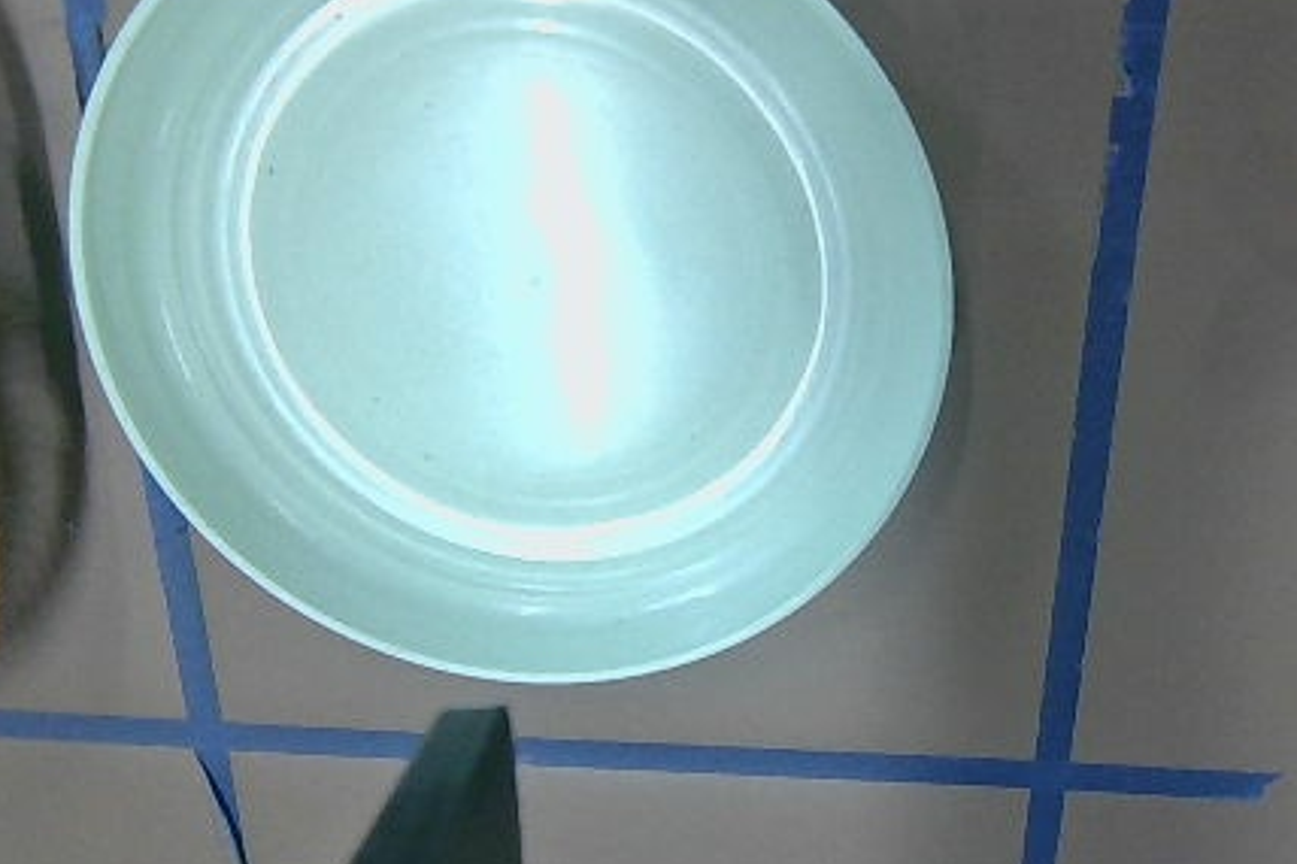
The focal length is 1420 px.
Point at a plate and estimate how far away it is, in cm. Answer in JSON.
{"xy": [513, 274], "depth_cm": 33.4}
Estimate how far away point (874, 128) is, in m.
0.303
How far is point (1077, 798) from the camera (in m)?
0.399
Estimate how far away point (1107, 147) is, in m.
0.323
